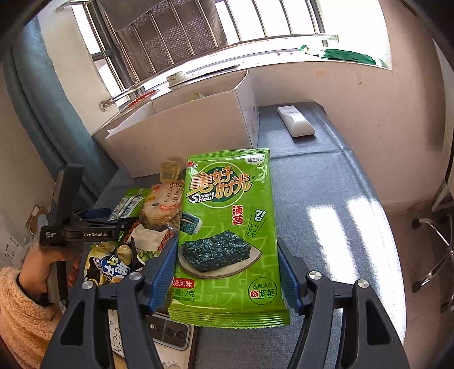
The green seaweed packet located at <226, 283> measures 6.8cm across.
